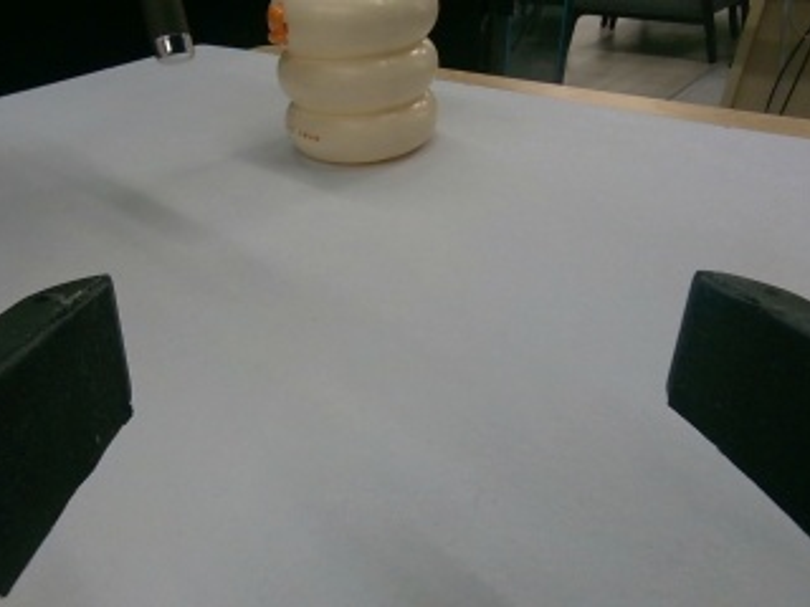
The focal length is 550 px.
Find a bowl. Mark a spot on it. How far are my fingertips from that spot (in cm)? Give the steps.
Where the fingertips would meet: at (402, 335), depth ≈ 11.2 cm
Bowl: at (363, 77), depth ≈ 31.6 cm
Forward = object depth - fingertip depth = 31.6 - 11.2 = 20.4 cm
Right of the fingertips ≈ -0.6 cm
Down from the fingertips ≈ -13.7 cm
Total distance = sqrt(forward^2 + right^2 + down^2) = sqrt(20.4^2 + (-0.6)^2 + (-13.7)^2) = 24.6 cm
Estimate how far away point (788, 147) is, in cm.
32.4
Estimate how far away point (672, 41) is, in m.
3.15
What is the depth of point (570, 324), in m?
0.21
